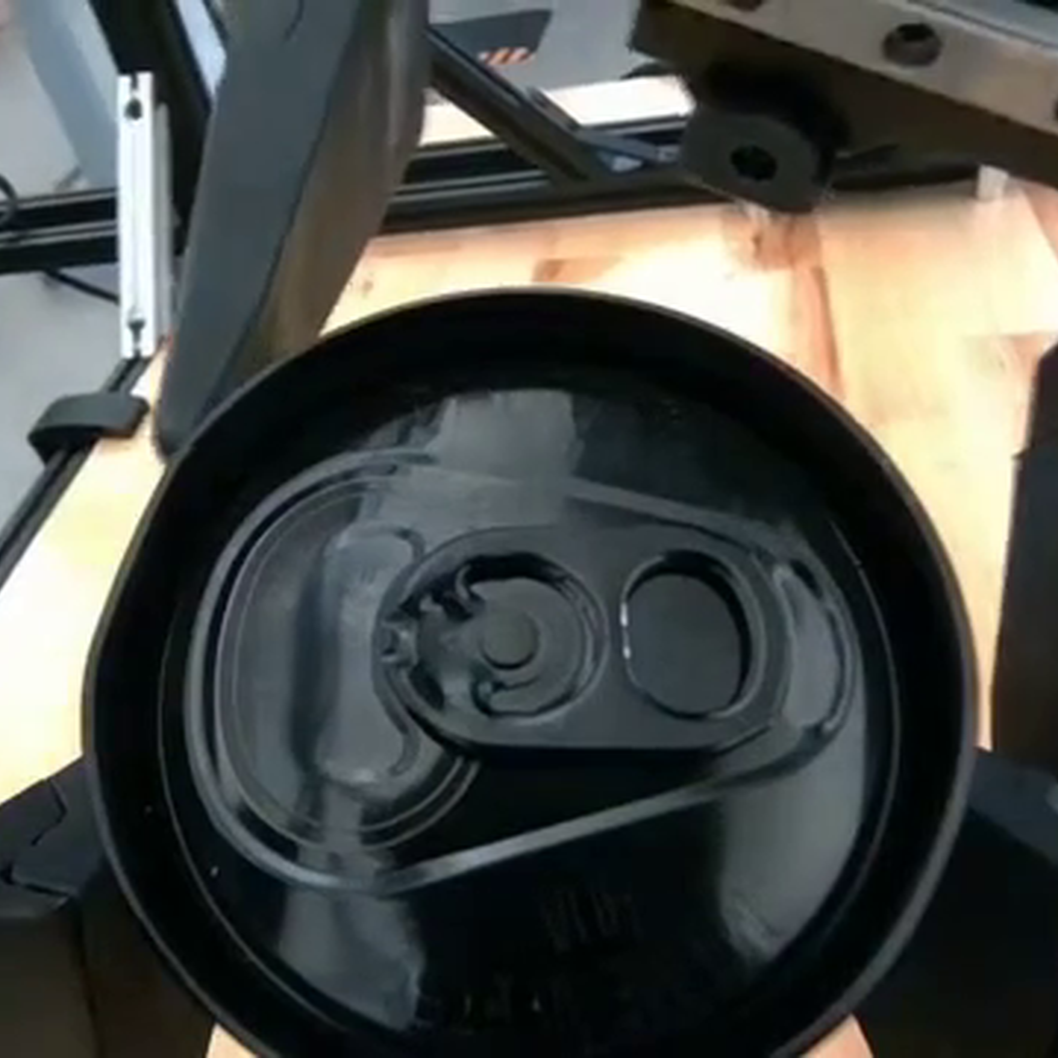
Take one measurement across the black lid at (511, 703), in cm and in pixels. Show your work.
True size: about 4.8 cm
Endpoints: (154, 703), (903, 703)
Apparent size = 903 - 154 = 749 px
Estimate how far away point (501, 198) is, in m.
0.52
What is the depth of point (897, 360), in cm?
38.1
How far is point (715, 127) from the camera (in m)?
0.14
